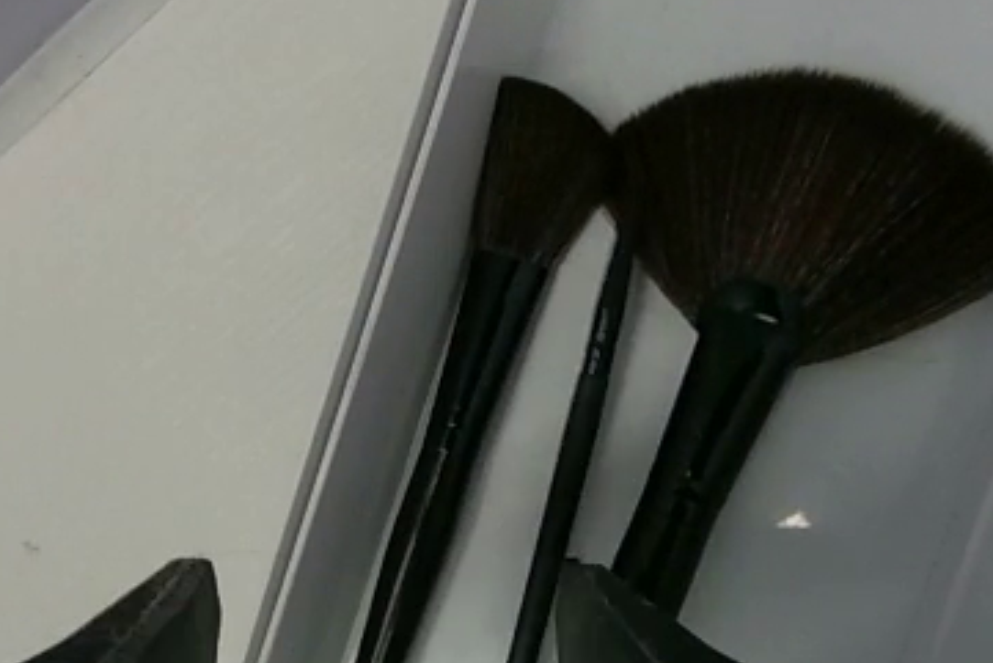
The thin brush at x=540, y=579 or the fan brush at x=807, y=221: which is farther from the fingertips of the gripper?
fan brush

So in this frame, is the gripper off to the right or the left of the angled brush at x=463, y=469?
left

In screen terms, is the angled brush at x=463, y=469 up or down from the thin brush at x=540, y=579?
up

